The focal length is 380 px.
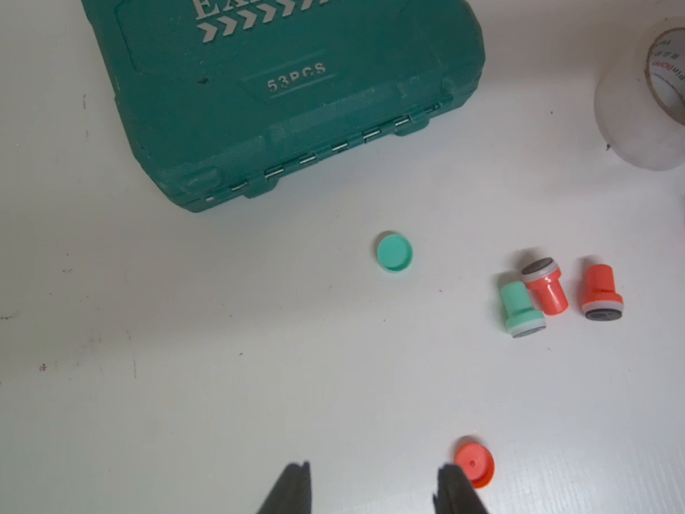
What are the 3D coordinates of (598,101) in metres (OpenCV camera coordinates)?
(0.216, -0.122, 0.305)

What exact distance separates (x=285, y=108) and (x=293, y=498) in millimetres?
217

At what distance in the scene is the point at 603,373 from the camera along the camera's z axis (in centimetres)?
26.3

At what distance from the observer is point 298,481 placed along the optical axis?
0.09 metres

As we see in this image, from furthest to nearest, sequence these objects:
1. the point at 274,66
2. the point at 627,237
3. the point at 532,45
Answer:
the point at 532,45 → the point at 627,237 → the point at 274,66

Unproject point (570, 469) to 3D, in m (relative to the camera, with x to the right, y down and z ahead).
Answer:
(0.161, 0.140, 0.249)

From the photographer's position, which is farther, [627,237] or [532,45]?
[532,45]

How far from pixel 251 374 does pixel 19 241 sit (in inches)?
7.27

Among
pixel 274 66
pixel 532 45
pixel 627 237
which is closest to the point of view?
pixel 274 66

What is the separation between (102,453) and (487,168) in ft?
1.08

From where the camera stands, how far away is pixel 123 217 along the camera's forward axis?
289 mm

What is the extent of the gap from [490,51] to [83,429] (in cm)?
40.3

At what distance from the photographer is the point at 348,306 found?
274 mm

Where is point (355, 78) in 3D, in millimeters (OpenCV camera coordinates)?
(10, -109, 251)

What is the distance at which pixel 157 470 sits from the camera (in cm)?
25.2

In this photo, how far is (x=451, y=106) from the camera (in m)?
0.28

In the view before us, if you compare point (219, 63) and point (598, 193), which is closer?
point (219, 63)

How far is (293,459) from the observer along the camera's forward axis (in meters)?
0.25

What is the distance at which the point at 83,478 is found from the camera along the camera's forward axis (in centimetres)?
25.2

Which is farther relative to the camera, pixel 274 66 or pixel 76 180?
pixel 76 180

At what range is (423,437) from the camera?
0.835ft

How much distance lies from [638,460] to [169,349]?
33.8 centimetres

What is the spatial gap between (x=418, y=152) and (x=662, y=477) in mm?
285
